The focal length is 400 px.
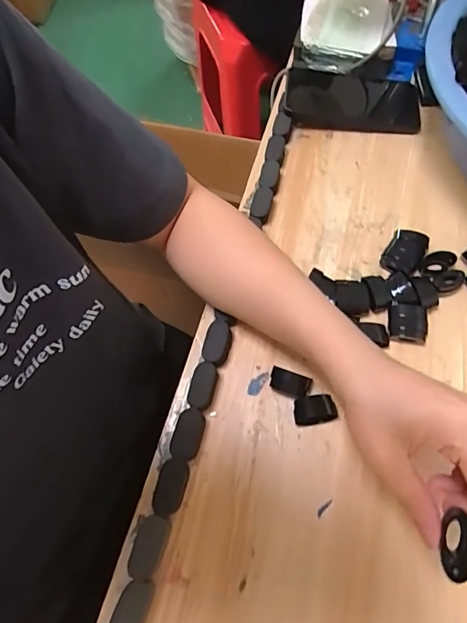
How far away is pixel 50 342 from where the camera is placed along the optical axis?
0.941 ft

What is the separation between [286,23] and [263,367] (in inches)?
28.00

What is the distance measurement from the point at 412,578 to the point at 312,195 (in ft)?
1.107

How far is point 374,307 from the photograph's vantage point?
355mm

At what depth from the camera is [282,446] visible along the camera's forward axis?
0.327 meters

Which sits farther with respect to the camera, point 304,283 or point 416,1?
point 416,1

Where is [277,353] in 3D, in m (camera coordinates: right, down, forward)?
(0.041, 0.035, 0.356)

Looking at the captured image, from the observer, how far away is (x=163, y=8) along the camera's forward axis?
3.943ft

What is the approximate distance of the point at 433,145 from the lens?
431 mm

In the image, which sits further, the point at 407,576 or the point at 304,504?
the point at 304,504

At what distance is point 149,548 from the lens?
0.312 m

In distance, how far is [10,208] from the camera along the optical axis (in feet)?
0.724

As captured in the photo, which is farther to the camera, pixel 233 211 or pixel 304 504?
pixel 233 211

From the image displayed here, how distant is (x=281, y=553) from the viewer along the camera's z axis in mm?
299

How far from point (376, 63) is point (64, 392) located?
1.623 ft

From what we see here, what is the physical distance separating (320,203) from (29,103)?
27.9cm

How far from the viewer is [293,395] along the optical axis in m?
0.330

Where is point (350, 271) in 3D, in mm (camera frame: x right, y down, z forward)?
(117, -41, 379)

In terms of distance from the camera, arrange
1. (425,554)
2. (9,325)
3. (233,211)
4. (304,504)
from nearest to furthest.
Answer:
(9,325) < (425,554) < (304,504) < (233,211)

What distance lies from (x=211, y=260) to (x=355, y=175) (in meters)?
0.214

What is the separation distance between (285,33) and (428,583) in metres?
0.869

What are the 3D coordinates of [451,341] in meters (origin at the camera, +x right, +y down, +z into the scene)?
(0.205, 0.027, 0.354)

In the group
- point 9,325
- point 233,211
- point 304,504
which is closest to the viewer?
point 9,325
